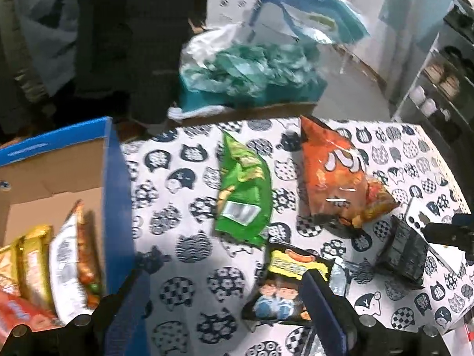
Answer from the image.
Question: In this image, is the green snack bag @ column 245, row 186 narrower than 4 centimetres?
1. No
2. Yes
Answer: 1. No

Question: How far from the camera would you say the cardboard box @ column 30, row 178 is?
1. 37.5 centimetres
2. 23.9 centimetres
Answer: 2. 23.9 centimetres

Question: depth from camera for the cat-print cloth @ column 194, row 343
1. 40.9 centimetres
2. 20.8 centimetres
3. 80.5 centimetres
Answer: 2. 20.8 centimetres

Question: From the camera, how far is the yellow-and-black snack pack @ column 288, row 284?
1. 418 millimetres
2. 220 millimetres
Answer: 2. 220 millimetres

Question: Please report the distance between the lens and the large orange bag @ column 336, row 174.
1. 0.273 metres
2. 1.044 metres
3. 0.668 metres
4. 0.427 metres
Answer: 1. 0.273 metres

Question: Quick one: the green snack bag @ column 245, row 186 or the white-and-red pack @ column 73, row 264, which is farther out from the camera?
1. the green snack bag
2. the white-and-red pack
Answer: 1. the green snack bag

